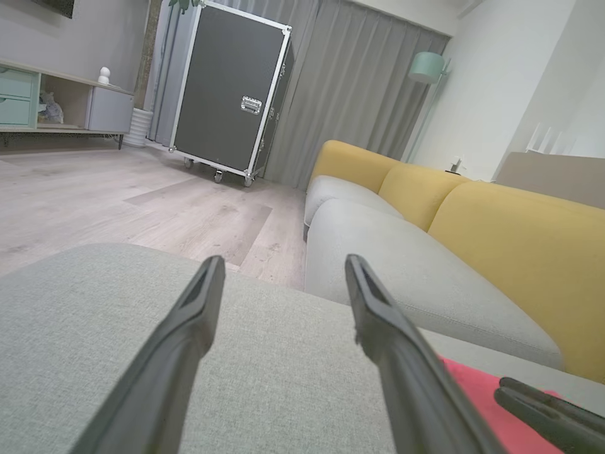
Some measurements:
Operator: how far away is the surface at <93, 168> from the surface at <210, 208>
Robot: around 0.80 m
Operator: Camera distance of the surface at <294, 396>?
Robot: around 0.25 m
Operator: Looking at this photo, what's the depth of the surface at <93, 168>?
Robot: around 1.89 m
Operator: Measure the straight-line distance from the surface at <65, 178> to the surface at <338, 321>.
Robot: around 1.79 m
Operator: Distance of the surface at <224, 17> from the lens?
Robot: around 2.31 m
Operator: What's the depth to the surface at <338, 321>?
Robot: around 0.40 m
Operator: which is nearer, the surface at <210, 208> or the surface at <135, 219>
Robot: the surface at <135, 219>
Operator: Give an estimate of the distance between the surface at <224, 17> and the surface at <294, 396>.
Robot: around 2.74 m
